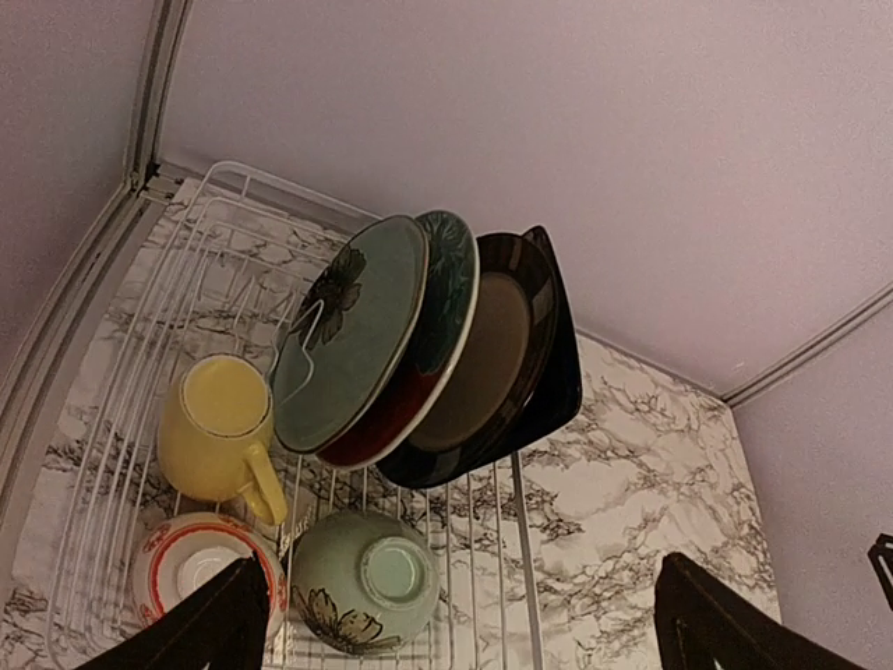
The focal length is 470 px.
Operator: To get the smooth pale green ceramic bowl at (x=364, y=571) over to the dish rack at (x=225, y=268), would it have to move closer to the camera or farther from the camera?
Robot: farther
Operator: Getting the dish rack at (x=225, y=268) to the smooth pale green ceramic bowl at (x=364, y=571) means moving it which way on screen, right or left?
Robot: right
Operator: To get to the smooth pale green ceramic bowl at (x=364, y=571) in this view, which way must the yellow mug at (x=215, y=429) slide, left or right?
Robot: right
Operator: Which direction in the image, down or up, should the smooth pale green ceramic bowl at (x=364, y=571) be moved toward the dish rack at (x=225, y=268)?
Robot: up
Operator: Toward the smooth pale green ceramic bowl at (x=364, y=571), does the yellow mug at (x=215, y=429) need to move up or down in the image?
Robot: down
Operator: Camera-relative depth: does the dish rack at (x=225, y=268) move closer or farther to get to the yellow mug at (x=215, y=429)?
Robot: closer
